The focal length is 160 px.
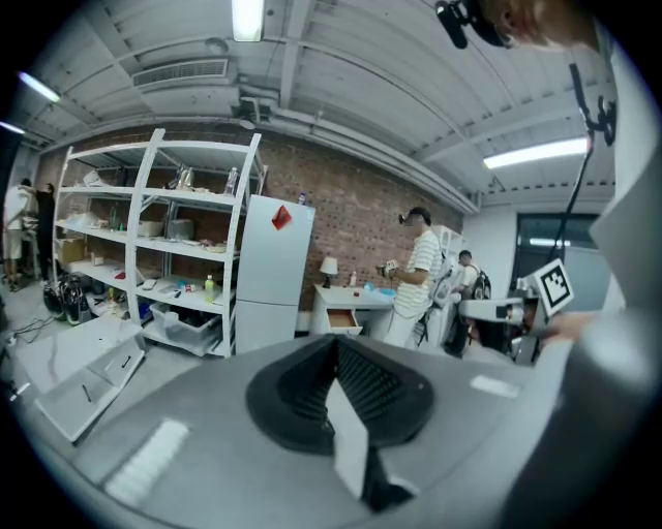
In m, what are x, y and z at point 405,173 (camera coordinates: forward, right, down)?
(2.048, 1.129, -1.292)

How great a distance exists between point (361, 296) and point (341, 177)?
156.6 centimetres

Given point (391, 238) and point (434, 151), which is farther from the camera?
point (391, 238)

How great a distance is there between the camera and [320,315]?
5.201 ft

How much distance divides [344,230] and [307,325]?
1373mm

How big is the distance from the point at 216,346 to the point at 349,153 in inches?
107.91

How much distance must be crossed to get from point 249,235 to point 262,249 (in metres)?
0.148

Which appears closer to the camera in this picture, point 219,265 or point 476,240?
point 219,265

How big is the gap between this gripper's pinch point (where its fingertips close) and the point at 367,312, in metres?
2.237

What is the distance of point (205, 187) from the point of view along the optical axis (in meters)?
1.434

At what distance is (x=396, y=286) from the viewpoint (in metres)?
2.476

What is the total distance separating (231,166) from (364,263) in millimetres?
2037

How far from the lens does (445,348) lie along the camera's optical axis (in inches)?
77.98

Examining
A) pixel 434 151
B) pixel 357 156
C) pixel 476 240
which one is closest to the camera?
pixel 434 151

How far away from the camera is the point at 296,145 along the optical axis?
1.702m

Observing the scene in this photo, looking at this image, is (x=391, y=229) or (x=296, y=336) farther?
(x=391, y=229)

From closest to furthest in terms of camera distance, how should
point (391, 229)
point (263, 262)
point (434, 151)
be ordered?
point (263, 262), point (434, 151), point (391, 229)

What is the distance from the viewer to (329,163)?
1.868 metres

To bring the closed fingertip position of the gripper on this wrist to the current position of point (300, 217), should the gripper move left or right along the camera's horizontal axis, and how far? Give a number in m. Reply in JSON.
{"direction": "left", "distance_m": 0.254}

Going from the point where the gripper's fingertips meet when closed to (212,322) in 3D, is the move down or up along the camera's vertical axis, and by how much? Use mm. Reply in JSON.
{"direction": "down", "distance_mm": 488}

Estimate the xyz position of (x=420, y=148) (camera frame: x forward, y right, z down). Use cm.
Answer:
(182.0, 131.2, -162.2)

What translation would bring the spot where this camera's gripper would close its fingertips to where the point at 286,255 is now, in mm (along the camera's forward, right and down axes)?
(1123, -370, -77)

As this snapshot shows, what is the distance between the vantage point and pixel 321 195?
188.7 centimetres

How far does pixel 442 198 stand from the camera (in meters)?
2.564

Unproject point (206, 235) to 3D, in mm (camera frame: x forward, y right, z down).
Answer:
(1500, -1422, -270)

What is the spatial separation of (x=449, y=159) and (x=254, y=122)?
2778 millimetres

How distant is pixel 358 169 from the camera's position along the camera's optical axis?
79.11 inches
